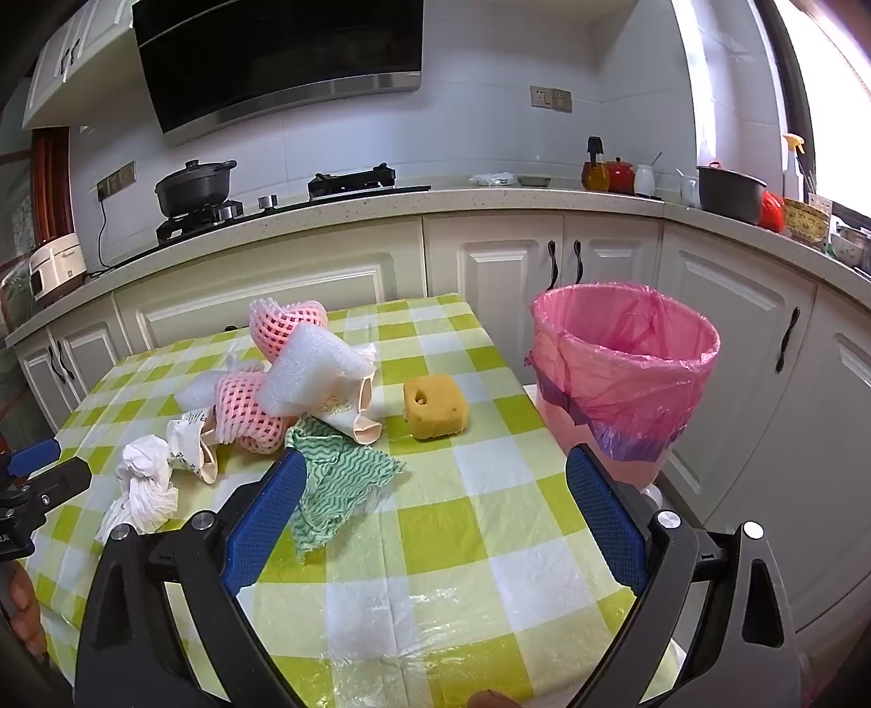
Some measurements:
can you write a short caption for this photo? a gripper over a messy kitchen table, ready for some tidying up.
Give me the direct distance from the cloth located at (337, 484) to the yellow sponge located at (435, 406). Approximately 111 mm.
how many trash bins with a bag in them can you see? just one
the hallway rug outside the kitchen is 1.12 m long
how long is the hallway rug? the hallway rug is 1.12 m long.
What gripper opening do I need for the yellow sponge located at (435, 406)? Approximately 56 mm.
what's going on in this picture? a gripper is reaching over a checkered table in a kitchen, with a pile of foam netting, crumpled paper and cloth, a yellow sponge, and a lined bin beside the table.
